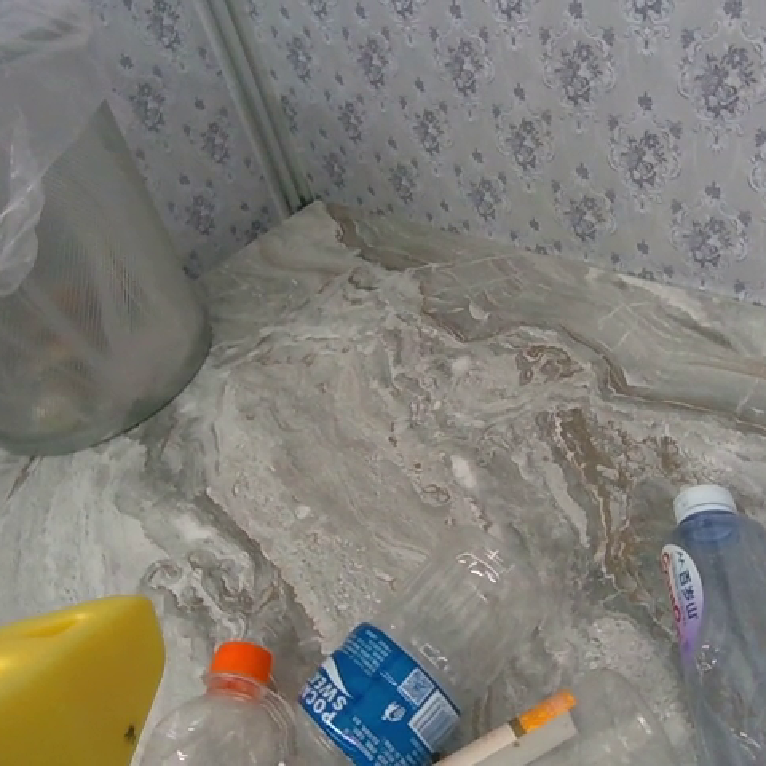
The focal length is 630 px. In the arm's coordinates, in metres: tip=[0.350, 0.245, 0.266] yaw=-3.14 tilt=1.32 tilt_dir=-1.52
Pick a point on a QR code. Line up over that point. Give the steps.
QR code: at (417, 687)
Spot straight below the gripper: below the image
Offset right in the image ≈ -0.053 m
Offset up in the image ≈ 0.076 m
Image right, in the arm's axes = (cos(yaw), sin(yaw)) = (cos(-3.14), sin(-3.14)) = (-1.000, -0.002)
Image up, in the arm's axes = (-sin(yaw), cos(yaw)) = (0.002, -1.000)
Move = offset right × image right + offset up × image up = -0.053 × (-1.000, -0.002) + 0.076 × (0.002, -1.000) = (0.053, -0.076) m
New position = tip + move = (0.350, 0.245) + (0.053, -0.076) = (0.403, 0.169) m
Length of the move = √(0.053² + (-0.076)²) = 0.093 m
Lined up already (within 0.02 m)? 0.093 ≥ 0.02, so no
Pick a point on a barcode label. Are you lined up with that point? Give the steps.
Barcode label: at (434, 718)
Spot straight below the gripper: below the image
Offset right in the image ≈ -0.047 m
Offset up in the image ≈ 0.066 m
Image right, in the arm's axes = (cos(yaw), sin(yaw)) = (cos(-3.14), sin(-3.14)) = (-1.000, -0.002)
Image up, in the arm's axes = (-sin(yaw), cos(yaw)) = (0.002, -1.000)
Move = offset right × image right + offset up × image up = -0.047 × (-1.000, -0.002) + 0.066 × (0.002, -1.000) = (0.047, -0.066) m
New position = tip + move = (0.350, 0.245) + (0.047, -0.066) = (0.397, 0.179) m
Length of the move = √(0.047² + (-0.066)²) = 0.081 m
Lined up (within 0.02 m)? 0.081 ≥ 0.02, so no
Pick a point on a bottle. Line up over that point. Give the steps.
Bottle: at (385, 701)
Spot straight below the gripper: below the image
Offset right in the image ≈ -0.067 m
Offset up in the image ≈ 0.069 m
Image right, in the arm's axes = (cos(yaw), sin(yaw)) = (cos(-3.14), sin(-3.14)) = (-1.000, -0.002)
Image up, in the arm's axes = (-sin(yaw), cos(yaw)) = (0.002, -1.000)
Move = offset right × image right + offset up × image up = -0.067 × (-1.000, -0.002) + 0.069 × (0.002, -1.000) = (0.067, -0.069) m
New position = tip + move = (0.350, 0.245) + (0.067, -0.069) = (0.417, 0.176) m
Length of the move = √(0.067² + (-0.069)²) = 0.096 m
Lined up already (within 0.02 m)? 0.096 ≥ 0.02, so no
